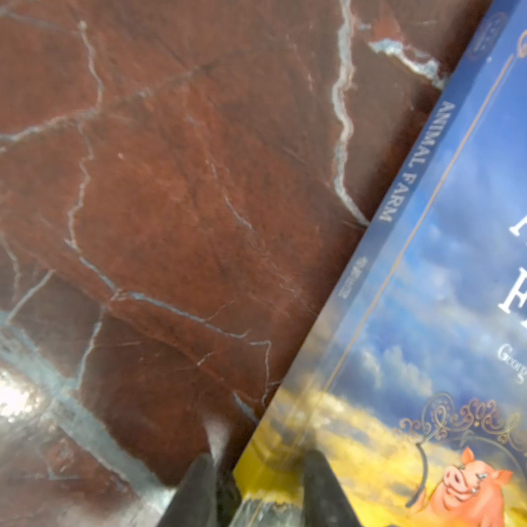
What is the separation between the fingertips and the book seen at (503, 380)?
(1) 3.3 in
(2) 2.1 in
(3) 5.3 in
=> (1) 3.3 in
